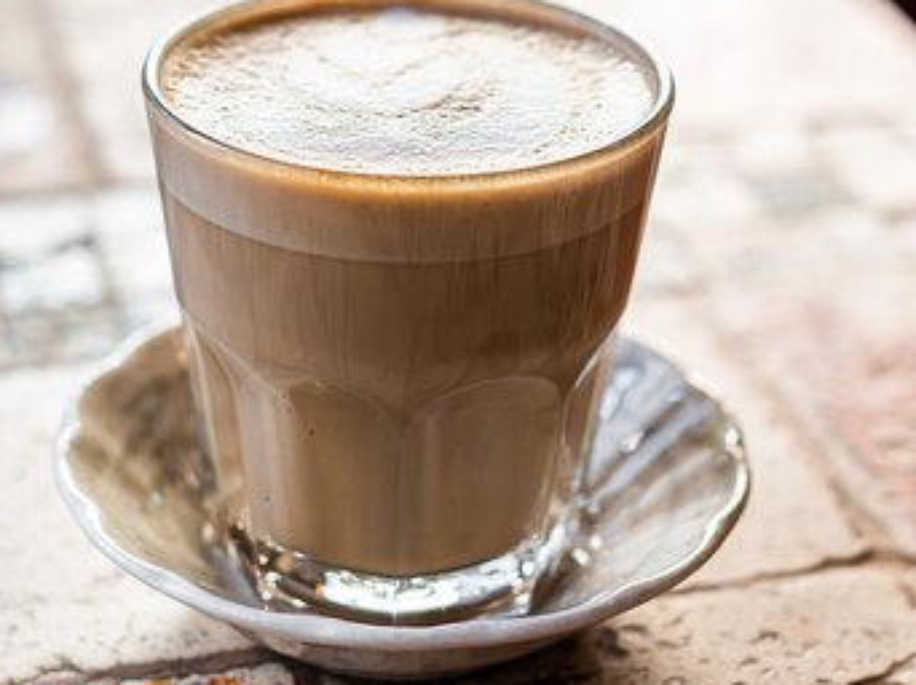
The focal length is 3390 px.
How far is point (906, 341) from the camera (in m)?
0.668
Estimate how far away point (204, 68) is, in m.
0.575
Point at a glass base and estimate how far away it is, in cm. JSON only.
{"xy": [397, 590], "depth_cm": 56.1}
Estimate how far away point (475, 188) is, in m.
0.527
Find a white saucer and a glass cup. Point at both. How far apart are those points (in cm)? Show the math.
White saucer: pixel (603, 573), depth ~ 57.0 cm
Glass cup: pixel (397, 338), depth ~ 54.0 cm
Difference across the image ~ 5.4 cm
Depth difference = 57.0 - 54.0 = 3.0 cm
Straight-line distance = sqrt(difference across the image**2 + depth difference**2) = sqrt(5.4**2 + 3.0**2) = 6.2 cm
